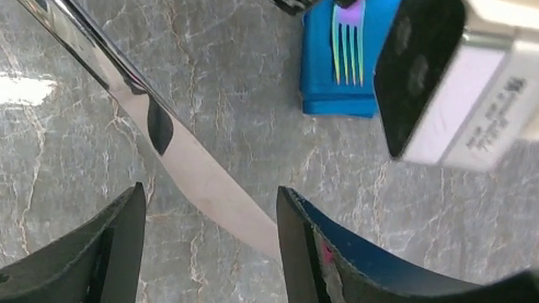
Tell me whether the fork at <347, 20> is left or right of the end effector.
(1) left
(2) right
(2)

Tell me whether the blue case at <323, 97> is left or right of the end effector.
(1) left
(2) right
(2)

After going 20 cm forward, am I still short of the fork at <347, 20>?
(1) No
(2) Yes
(1)

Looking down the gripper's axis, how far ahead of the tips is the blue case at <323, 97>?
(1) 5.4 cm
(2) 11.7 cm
(2)

